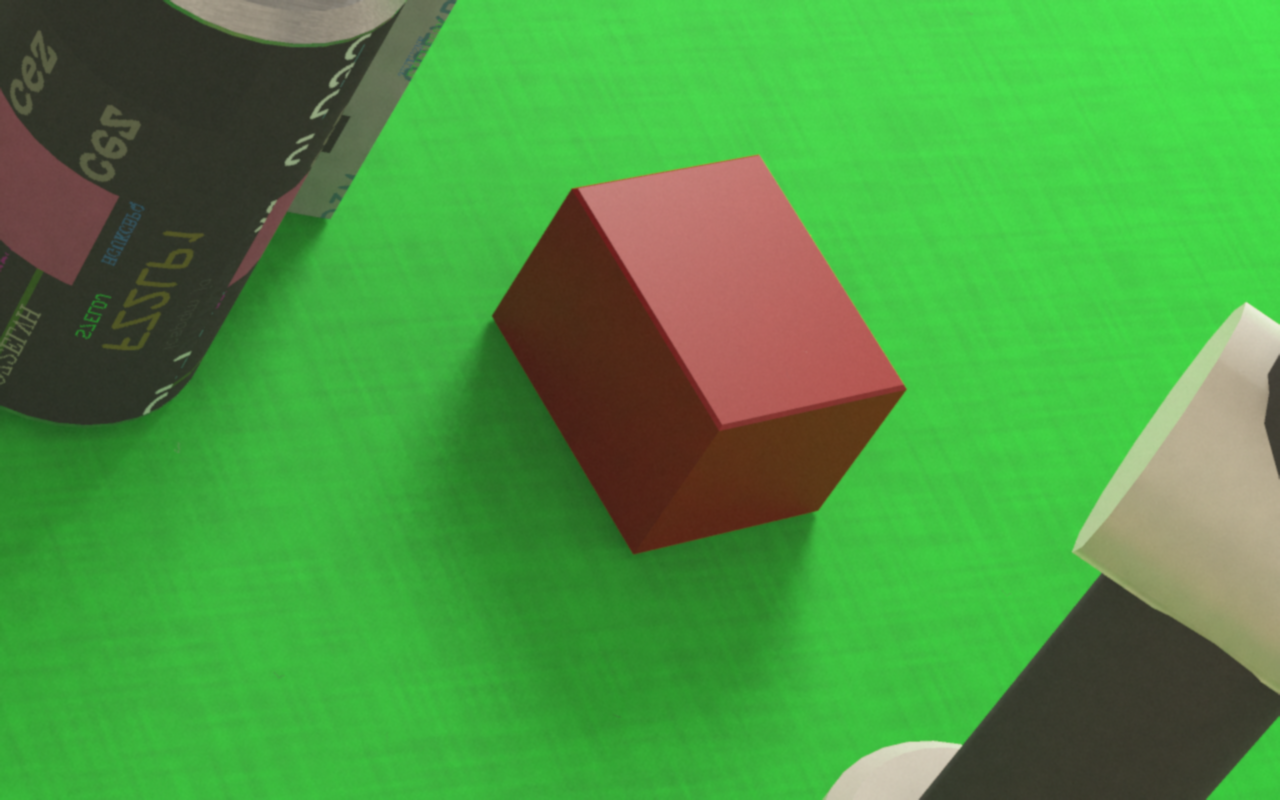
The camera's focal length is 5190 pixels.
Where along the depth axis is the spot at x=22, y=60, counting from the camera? Looking through the camera, the spot at x=22, y=60 is about 0.937 m away.
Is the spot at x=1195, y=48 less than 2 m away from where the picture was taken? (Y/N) Y
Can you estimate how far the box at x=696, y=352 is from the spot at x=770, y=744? Between the spot at x=770, y=744 and the box at x=696, y=352, the distance is 0.079 m.
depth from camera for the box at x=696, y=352 Measured from the camera, the box at x=696, y=352 is 1.016 m away.
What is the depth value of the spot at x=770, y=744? The distance from the camera to the spot at x=770, y=744 is 1.020 m.
